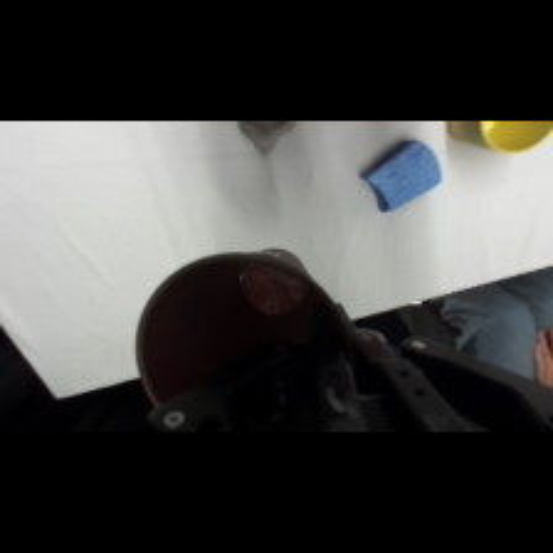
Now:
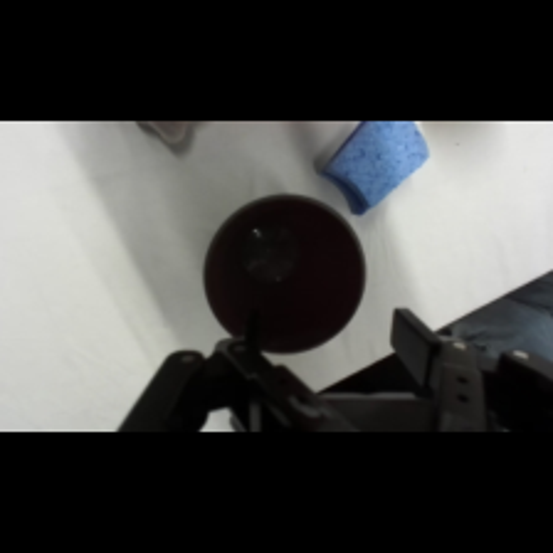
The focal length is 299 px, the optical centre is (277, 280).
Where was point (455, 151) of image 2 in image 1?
[466, 174]
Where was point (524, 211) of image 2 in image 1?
[508, 226]
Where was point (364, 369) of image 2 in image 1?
[363, 318]
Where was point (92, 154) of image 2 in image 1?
[205, 143]
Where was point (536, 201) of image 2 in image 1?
[520, 220]
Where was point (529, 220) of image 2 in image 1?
[510, 234]
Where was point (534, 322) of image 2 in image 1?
[511, 308]
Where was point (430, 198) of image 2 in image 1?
[439, 207]
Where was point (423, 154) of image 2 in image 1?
[437, 179]
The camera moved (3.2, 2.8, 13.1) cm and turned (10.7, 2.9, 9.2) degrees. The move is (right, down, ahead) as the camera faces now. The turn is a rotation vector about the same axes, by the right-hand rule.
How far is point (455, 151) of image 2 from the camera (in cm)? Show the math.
Same point in image 1: (466, 174)
Lens distortion: small
With the camera's turn undone = (466, 174) rotated by (-10.7, -2.9, -9.2) degrees = (423, 211)
Shift in y = 211 - 151 = 60 px
Pixels from centre = 211 - 280 = -69 px
Depth = (focal length * move down - pixels from centre * move ahead) / shift = (299 * 2.8 - (-69) * 13.1) / 60 = (837.2 - (-903.9)) / 60 = 1741.1 / 60 = 29.0 cm
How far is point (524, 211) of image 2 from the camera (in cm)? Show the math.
Same point in image 1: (508, 226)
Lens distortion: small
With the camera's turn undone = (508, 226) rotated by (-10.7, -2.9, -9.2) degrees = (473, 250)
Shift in x = 473 - 524 = -51 px
Pixels from centre = 473 - 277 = 196 px
Depth = (focal length * move right - pixels from centre * move ahead) / shift = (299 * 3.2 - 196 * 13.1) / (-51) = (956.8 - 2567.6) / (-51) = -1610.8 / (-51) = 31.6 cm
